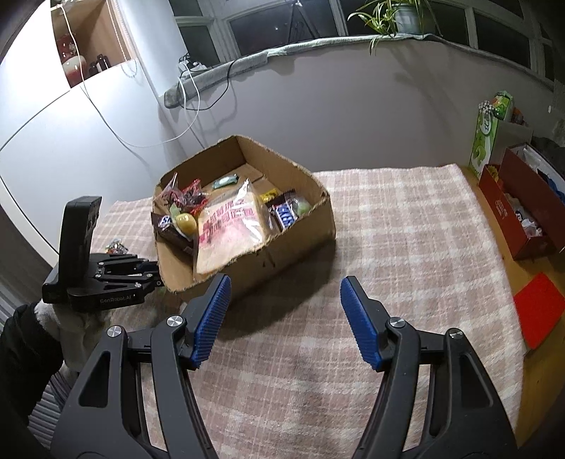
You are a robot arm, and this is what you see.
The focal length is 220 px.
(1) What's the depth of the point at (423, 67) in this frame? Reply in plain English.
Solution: From the viewpoint of this photo, the point at (423, 67) is 39.5 cm away.
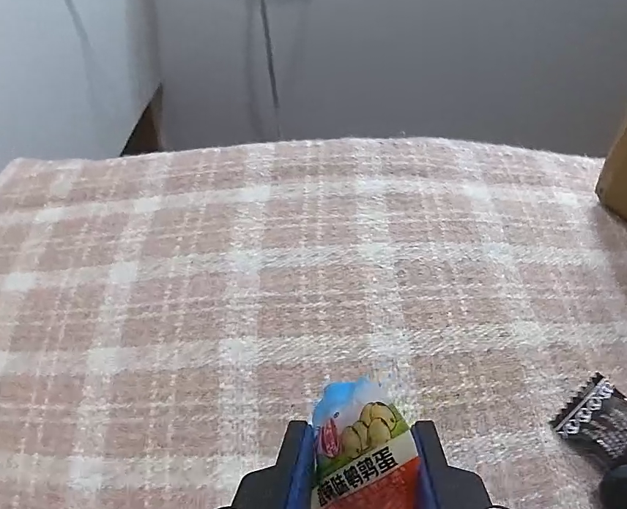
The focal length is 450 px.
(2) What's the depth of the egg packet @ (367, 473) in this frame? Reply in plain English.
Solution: From the viewpoint of this photo, the egg packet @ (367, 473) is 9.8 cm away.
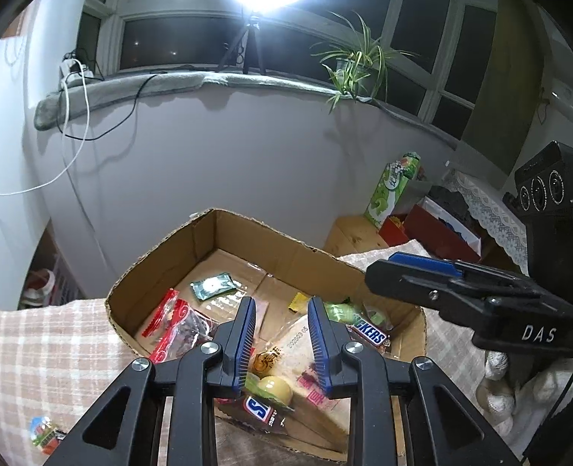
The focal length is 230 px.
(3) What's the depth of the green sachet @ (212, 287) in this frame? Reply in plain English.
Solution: From the viewpoint of this photo, the green sachet @ (212, 287) is 22.9 cm away.
